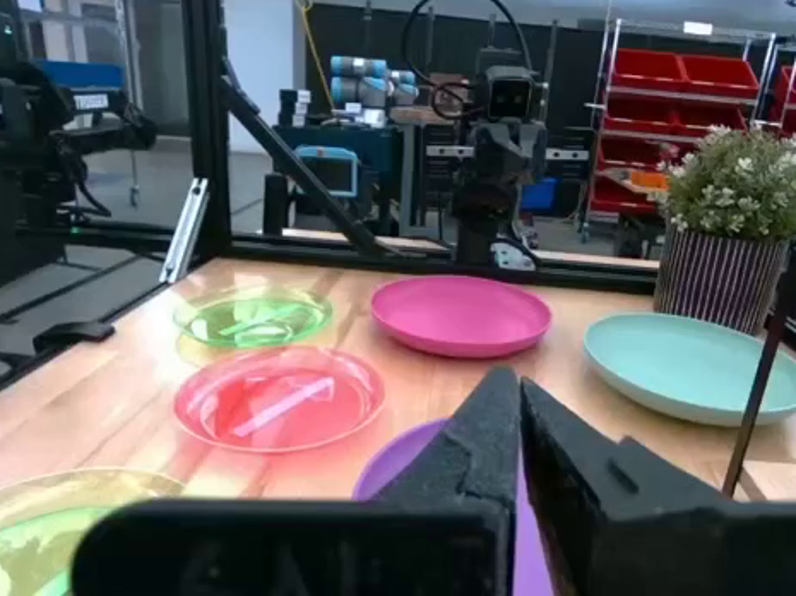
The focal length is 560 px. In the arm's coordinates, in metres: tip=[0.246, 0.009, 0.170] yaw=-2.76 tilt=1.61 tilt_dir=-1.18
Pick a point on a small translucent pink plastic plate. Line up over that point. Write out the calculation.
Small translucent pink plastic plate: pixel (279, 399)
Spot straight below the gripper: below the picture
Gap right in the picture ≈ -0.139 m
Gap up in the picture ≈ 0.290 m
Picture right, in the arm's axes = (cos(yaw), sin(yaw)) = (cos(-2.76), sin(-2.76)) = (-0.928, -0.372)
Picture up, in the arm's axes = (-sin(yaw), cos(yaw)) = (0.372, -0.928)
Move = gap right × picture right + gap up × picture up = -0.139 × (-0.928, -0.372) + 0.290 × (0.372, -0.928) = (0.237, -0.217) m
Target = tip + move = (0.246, 0.009) + (0.237, -0.217) = (0.483, -0.208) m
Distance to move = √(0.237² + (-0.217)²) = 0.321 m
Lined up already (within 0.02 m)? 0.321 ≥ 0.02, so no
